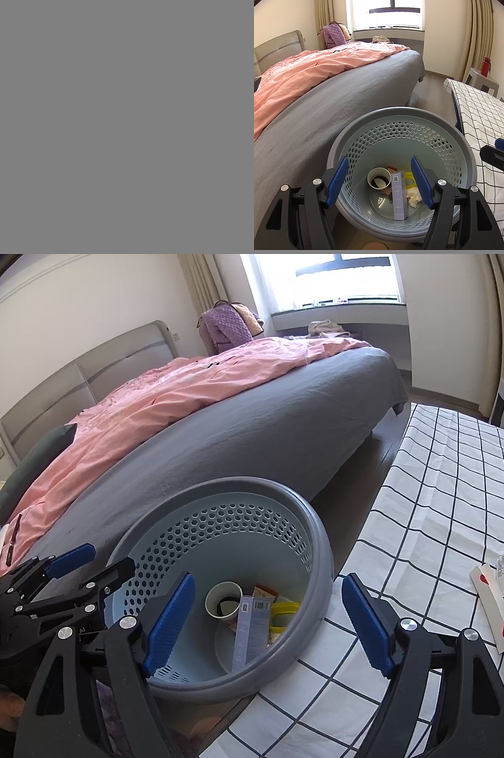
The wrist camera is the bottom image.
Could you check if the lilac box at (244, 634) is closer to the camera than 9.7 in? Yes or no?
no
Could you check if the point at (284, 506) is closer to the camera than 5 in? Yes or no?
no
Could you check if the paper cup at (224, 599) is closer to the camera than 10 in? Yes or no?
no
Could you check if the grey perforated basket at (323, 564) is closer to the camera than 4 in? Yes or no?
no
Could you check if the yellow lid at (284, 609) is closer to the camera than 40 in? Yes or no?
yes
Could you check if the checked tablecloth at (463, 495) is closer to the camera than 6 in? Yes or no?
no
